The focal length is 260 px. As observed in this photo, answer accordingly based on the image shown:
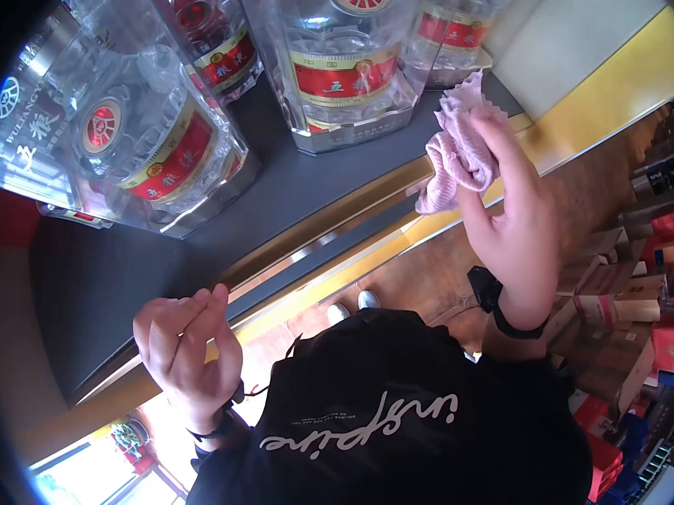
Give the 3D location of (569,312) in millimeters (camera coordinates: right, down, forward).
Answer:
(1403, 372, 1077)

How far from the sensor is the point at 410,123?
20.6 cm

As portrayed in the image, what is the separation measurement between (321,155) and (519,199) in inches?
6.36

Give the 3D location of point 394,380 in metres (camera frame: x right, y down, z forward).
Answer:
(0.061, 0.143, 0.260)

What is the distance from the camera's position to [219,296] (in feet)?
0.614

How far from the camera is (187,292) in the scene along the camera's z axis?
0.195 metres

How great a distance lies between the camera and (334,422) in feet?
0.755

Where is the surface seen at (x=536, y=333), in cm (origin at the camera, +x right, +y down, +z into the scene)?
(22.4, 9.4, 22.0)

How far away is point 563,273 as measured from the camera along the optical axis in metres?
1.627

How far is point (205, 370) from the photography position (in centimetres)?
17.1

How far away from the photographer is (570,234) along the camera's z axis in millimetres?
1515

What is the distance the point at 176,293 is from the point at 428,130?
26.5 centimetres

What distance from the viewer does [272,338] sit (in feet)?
4.810

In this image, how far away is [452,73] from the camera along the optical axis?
18.6cm
